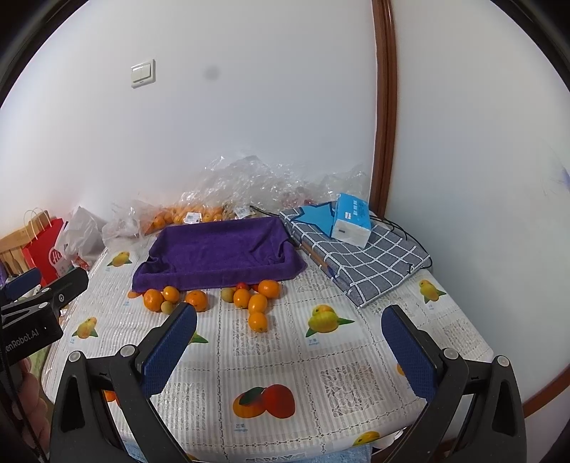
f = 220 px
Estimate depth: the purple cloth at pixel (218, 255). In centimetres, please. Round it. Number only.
50
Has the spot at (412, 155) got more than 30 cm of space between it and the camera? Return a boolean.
true
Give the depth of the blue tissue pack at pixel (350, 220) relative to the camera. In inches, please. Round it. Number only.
19
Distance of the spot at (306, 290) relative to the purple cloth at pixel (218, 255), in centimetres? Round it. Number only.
22
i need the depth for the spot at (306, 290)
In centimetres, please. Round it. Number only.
41
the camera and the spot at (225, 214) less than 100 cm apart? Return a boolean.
true
